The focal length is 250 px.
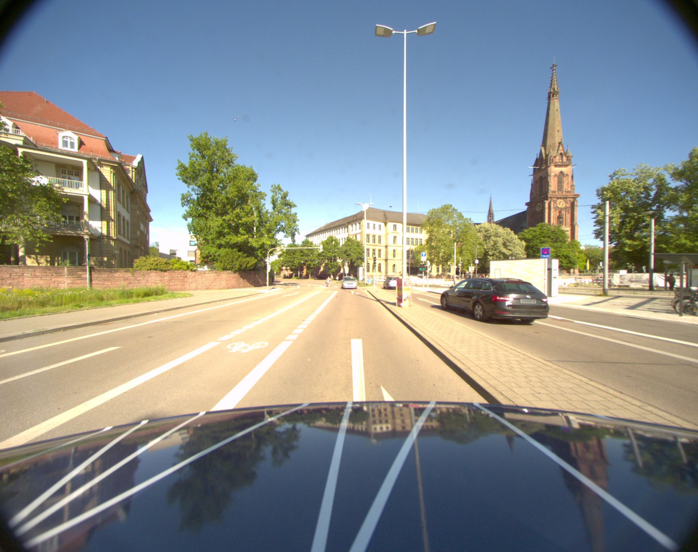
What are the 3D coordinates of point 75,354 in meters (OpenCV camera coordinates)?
(-6.60, 1.80, 5.88)

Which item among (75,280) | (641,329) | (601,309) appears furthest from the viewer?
(75,280)

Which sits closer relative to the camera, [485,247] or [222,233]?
[222,233]

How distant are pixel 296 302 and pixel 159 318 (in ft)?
23.7

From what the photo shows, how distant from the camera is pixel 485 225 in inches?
2620

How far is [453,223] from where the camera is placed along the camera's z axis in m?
62.3

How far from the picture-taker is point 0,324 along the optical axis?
8554mm

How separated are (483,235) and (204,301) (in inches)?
2815

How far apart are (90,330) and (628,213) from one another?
211 ft

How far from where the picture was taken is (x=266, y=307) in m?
14.3

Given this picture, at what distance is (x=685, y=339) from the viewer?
6.68 meters

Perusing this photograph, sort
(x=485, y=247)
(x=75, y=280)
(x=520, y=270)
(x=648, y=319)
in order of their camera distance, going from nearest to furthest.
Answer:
(x=648, y=319), (x=520, y=270), (x=75, y=280), (x=485, y=247)

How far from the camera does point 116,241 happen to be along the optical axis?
3049 cm

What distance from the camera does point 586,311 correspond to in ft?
37.2

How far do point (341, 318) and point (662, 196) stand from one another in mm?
61370

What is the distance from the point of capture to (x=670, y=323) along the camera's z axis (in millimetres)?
8550

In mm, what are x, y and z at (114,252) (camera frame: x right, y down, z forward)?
(-29023, -3180, 30101)

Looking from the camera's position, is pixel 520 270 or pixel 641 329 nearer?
pixel 641 329

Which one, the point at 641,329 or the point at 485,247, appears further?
the point at 485,247

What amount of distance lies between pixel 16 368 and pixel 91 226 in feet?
109

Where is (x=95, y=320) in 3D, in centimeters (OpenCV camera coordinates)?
(-1026, 166, 985)

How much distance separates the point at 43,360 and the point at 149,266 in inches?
855

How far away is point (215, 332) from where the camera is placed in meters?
7.90
